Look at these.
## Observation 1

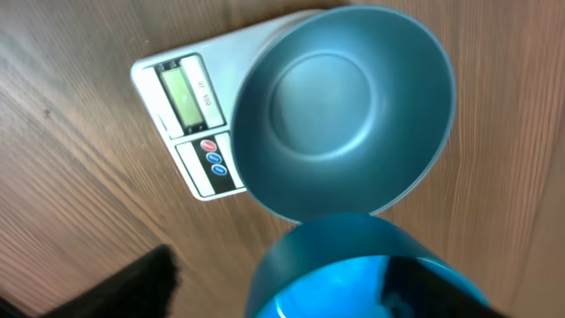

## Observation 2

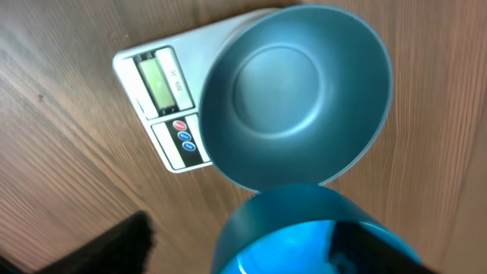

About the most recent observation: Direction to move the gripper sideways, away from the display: right.
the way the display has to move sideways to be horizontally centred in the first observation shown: right.
